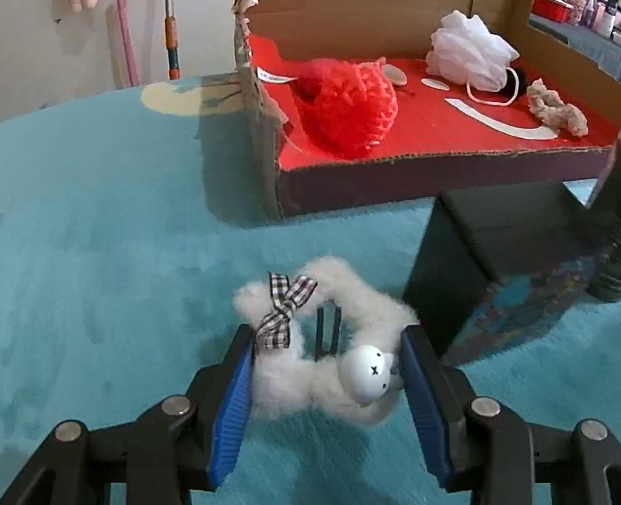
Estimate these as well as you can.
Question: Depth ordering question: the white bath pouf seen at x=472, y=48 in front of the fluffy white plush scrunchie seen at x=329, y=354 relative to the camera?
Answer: no

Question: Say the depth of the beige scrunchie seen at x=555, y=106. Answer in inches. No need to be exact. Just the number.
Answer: 12

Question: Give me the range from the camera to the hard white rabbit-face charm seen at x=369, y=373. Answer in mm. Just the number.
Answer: 99

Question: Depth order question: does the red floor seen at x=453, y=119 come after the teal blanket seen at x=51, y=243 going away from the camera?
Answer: yes

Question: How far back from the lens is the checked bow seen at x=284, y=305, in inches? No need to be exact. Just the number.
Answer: 5

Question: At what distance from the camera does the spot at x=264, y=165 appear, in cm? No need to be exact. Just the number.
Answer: 20

